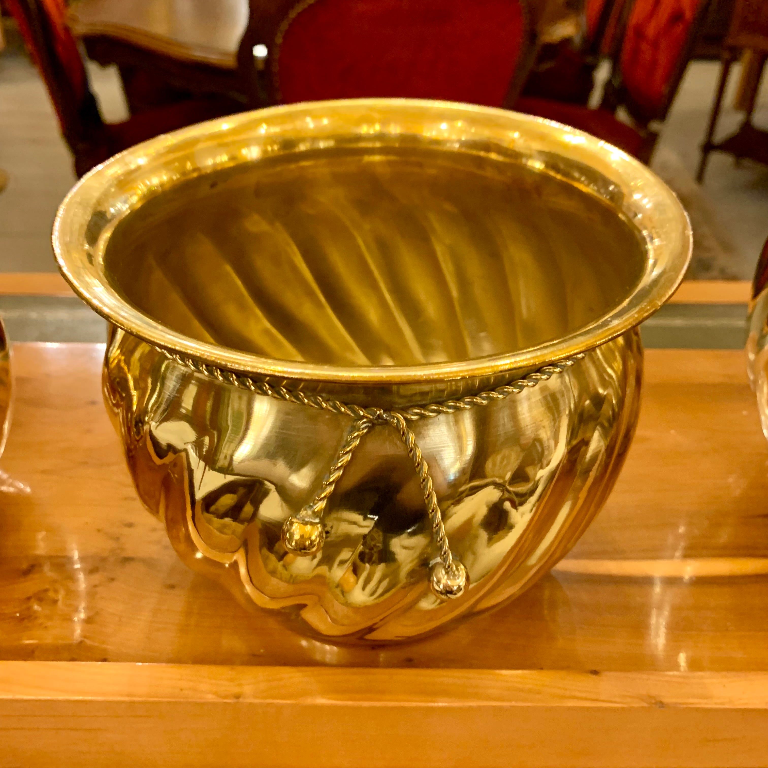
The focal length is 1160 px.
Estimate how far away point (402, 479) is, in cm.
52.5
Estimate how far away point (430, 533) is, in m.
0.528
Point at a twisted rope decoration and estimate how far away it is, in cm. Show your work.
Position in the image: (364, 418)
Opposite edges: (152, 345), (567, 369)
Span in the image = sqrt((567 - 152)**2 + (369 - 345)**2) = 416 px
True span ~ 18.5 cm
Depth = focal length * true span / span in the image = 1160 * 18.5 / 416 = 51.6 cm
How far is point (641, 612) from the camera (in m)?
0.645
